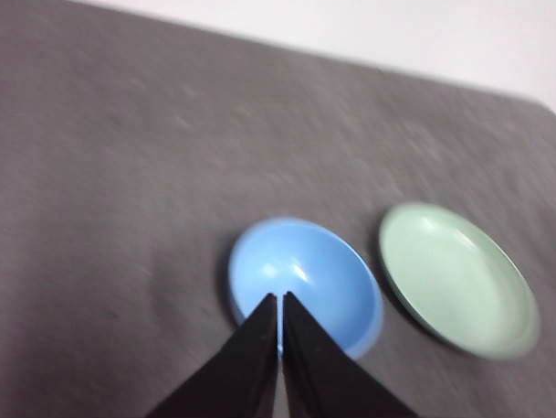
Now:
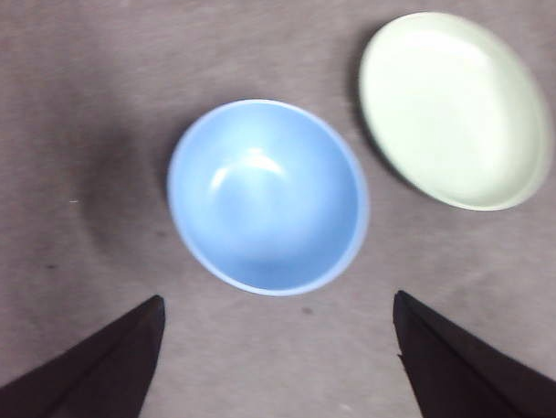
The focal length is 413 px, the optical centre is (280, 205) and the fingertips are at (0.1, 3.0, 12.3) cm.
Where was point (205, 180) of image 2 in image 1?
[256, 274]
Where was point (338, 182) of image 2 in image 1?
[358, 293]
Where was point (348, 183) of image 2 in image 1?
[367, 295]
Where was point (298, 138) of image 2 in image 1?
[331, 259]
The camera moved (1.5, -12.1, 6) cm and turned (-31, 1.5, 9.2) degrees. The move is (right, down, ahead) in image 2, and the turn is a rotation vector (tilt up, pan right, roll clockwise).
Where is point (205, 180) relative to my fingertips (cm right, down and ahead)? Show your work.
In image 1: (256, 274)
Lens distortion: small
Without the rotation = (256, 274) rotated by (31, -1.5, -9.2) degrees = (236, 47)
Parallax in y = 47 - 180 = -133 px
Pixels from centre = 47 - 205 = -158 px
Depth = (focal length × move down - pixels from centre × move ahead) / parallax = (413 × (-12.1) - (-158) × 6) / (-133) = (-4997.3 - (-948)) / (-133) = -4049.3 / (-133) = 30.4 cm
Right of the camera = (x - centre x) × depth / focal length = (205 - 280) × 30.4 / 413 = -5.5 cm
Down from the camera = (y - centre y) × depth / focal length = (180 - 205) × 30.4 / 413 = -1.8 cm
From the fingertips = (right, down, depth) - fingertips = (-5.5, -1.8, 30.4) - (0.1, 3.0, 12.3) = (-5.6, -4.8, 18.1) cm
Between the fingers? no
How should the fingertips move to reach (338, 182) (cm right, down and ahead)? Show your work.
In image 1: (358, 293)
Lens distortion: small
Without the rotation = (358, 293) rotated by (31, -1.5, -9.2) degrees = (344, 50)
Parallax in y = 50 - 182 = -132 px
Pixels from centre = 50 - 205 = -155 px
Depth = (focal length × move down - pixels from centre × move ahead) / parallax = (413 × (-12.1) - (-155) × 6) / (-132) = (-4997.3 - (-930)) / (-132) = -4067.3 / (-132) = 30.8 cm
Right of the camera = (x - centre x) × depth / focal length = (338 - 280) × 30.8 / 413 = 4.3 cm
Down from the camera = (y - centre y) × depth / focal length = (182 - 205) × 30.8 / 413 = -1.7 cm
From the fingertips = (right, down, depth) - fingertips = (4.3, -1.7, 30.8) - (0.1, 3.0, 12.3) = (4.2, -4.7, 18.5) cm
Between the fingers? no
